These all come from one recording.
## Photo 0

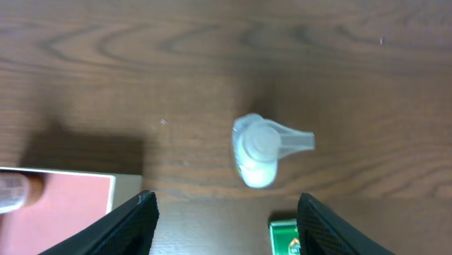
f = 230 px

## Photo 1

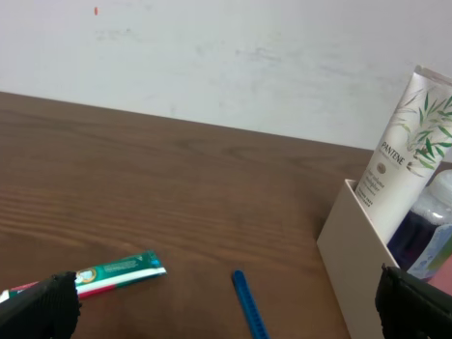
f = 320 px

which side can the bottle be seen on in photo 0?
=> left
